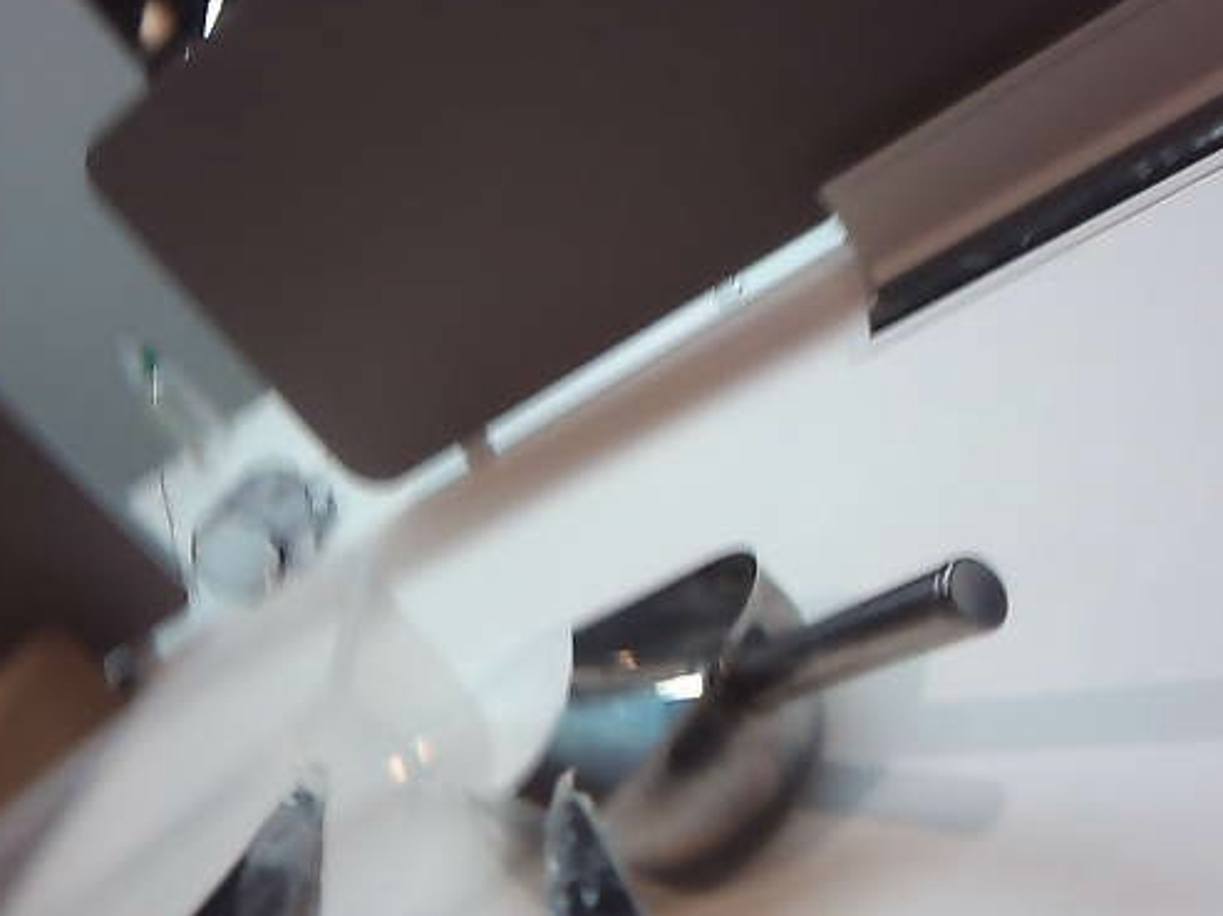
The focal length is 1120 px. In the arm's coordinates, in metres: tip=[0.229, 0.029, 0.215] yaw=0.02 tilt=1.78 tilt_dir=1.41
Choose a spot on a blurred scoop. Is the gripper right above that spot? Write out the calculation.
Blurred scoop: at (723, 743)
Spot straight below the gripper: below the image
Error right in the image ≈ -0.042 m
Error up in the image ≈ 0.221 m
Image right, in the arm's axes = (cos(yaw), sin(yaw)) = (cos(0.02), sin(0.02)) = (1.000, 0.020)
Image up, in the arm's axes = (-sin(yaw), cos(yaw)) = (-0.020, 1.000)
Move = error right × image right + error up × image up = -0.042 × (1.000, 0.020) + 0.221 × (-0.020, 1.000) = (-0.046, 0.220) m
New position = tip + move = (0.229, 0.029) + (-0.046, 0.220) = (0.183, 0.249) m
Length of the move = √((-0.046)² + 0.220²) = 0.225 m
Lined up (within 0.02 m)? 0.225 ≥ 0.02, so no
